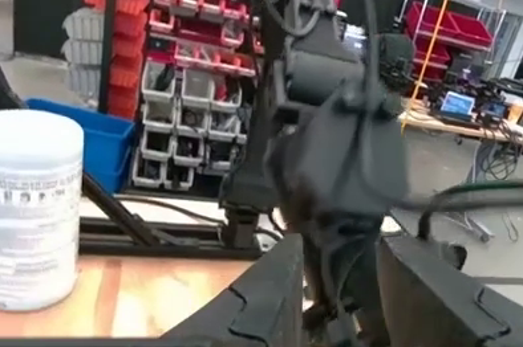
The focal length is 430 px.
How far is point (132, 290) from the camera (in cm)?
57.1
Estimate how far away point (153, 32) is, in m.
2.099
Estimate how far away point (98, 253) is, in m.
0.619
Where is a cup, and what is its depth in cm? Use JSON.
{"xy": [28, 207], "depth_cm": 44.2}
